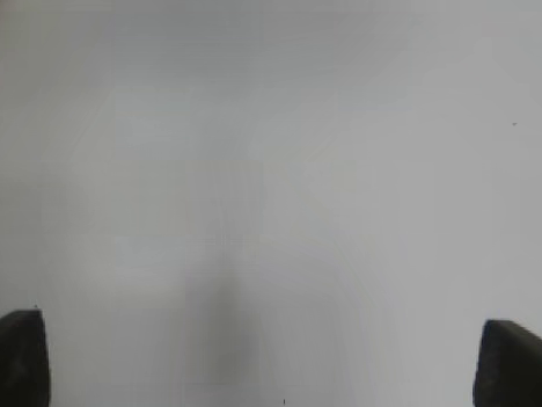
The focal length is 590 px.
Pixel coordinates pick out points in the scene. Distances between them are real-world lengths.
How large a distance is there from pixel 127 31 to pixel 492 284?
9.72 inches

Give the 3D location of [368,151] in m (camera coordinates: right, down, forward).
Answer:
(0.054, -0.029, 0.328)

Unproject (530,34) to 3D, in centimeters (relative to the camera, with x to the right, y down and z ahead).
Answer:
(14.9, -9.7, 34.5)

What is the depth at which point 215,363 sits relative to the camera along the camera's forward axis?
30.0cm

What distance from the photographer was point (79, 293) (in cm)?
31.1

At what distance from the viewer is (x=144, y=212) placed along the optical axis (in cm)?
32.2

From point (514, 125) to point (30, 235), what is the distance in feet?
0.89

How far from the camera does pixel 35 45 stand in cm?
34.6

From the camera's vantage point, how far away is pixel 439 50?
0.34 meters

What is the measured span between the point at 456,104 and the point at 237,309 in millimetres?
165

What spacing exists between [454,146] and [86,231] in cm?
20.6

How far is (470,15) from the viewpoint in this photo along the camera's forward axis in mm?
348

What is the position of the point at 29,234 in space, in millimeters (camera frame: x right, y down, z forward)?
(-130, 17, 319)

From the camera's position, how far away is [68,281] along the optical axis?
1.025 feet

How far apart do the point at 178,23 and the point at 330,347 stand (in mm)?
203

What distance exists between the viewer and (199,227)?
1.046 feet

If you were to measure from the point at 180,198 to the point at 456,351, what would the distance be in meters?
0.16

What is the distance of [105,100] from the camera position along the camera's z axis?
0.34 metres
